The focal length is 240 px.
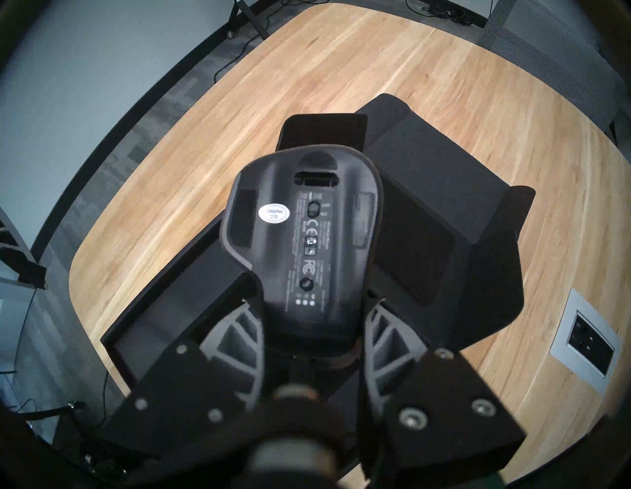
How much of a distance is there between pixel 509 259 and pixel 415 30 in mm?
590

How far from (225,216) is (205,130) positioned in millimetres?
403

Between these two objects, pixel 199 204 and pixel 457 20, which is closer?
pixel 199 204

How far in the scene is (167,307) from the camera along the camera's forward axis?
202 mm

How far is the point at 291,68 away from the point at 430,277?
482 mm

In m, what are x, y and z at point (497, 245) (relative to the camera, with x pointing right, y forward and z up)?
(0.211, 0.251, -0.008)

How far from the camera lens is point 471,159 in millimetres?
379

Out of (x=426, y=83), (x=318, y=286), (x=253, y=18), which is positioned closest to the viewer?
(x=318, y=286)

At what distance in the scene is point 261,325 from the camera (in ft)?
0.30

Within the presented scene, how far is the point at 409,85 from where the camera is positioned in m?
0.43

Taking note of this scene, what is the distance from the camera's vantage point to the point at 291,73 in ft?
1.50

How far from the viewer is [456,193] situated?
354mm

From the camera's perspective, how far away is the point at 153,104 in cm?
145.2

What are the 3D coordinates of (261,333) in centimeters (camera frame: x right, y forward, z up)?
(-1.9, 8.7, -3.6)

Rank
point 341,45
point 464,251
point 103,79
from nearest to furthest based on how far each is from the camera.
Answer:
1. point 464,251
2. point 341,45
3. point 103,79

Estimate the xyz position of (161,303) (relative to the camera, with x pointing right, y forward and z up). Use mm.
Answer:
(-136, 203, -59)

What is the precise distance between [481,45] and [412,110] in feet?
1.39

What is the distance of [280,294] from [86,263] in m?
0.49

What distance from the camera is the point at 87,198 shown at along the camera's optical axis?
4.253 feet

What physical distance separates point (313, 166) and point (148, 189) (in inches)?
16.59

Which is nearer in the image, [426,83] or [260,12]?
[426,83]

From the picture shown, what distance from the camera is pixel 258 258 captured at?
0.11 metres

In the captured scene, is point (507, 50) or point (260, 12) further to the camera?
point (260, 12)
